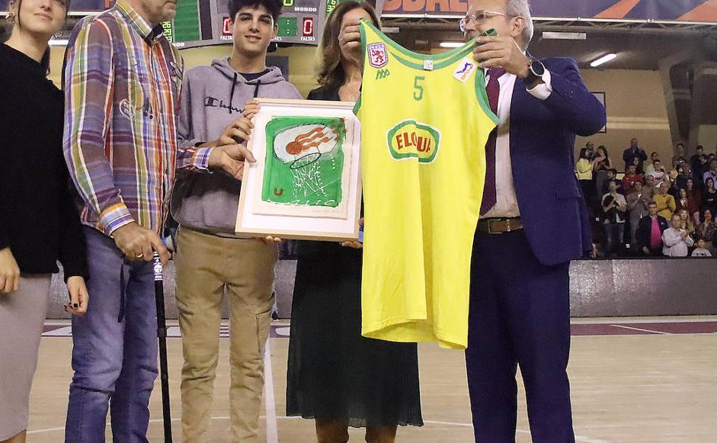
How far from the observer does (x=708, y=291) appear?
10.3 metres

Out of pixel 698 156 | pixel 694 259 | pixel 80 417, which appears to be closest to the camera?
pixel 80 417

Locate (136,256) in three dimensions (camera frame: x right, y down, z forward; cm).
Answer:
(-64, 10, 208)

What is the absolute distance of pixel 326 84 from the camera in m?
2.69

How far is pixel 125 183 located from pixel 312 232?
61 centimetres

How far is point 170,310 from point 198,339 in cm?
696

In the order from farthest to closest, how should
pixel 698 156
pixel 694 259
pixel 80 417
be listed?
1. pixel 698 156
2. pixel 694 259
3. pixel 80 417

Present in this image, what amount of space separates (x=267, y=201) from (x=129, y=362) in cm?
69

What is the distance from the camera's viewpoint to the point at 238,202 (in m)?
2.67

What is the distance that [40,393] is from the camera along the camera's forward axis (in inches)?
178

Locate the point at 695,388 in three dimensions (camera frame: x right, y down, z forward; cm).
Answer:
(221, 109, 499)

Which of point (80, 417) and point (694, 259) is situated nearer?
point (80, 417)

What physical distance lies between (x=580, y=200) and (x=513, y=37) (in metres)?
0.58

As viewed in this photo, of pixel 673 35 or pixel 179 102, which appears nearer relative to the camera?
pixel 179 102

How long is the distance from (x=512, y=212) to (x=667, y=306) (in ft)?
28.3

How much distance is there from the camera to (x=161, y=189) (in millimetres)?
2331

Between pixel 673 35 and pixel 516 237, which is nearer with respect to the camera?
pixel 516 237

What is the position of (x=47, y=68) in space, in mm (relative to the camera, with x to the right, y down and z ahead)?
(-931, -459, 2151)

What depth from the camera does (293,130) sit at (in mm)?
2527

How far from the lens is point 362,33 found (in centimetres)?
238

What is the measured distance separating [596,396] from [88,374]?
3.47 m

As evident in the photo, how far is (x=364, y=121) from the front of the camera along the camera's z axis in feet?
7.68

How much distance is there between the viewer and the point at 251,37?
270cm
